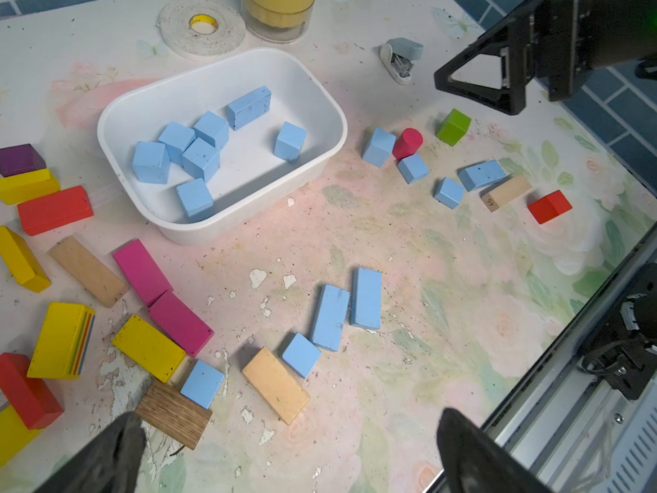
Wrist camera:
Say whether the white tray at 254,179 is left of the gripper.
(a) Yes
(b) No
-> (a)
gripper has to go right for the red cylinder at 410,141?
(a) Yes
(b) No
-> (a)
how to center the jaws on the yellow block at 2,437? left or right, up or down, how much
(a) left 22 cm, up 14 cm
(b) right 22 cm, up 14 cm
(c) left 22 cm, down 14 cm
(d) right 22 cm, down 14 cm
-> (c)
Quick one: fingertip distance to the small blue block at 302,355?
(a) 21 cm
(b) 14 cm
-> (a)
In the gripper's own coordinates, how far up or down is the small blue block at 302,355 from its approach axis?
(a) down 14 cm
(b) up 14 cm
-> (a)
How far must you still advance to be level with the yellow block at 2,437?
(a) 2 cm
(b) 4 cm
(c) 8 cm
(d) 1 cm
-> (c)
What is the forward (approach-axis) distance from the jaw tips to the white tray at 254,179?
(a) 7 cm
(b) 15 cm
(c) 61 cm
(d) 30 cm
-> (d)
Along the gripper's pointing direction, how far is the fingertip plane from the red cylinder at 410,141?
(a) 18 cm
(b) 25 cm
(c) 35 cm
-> (c)
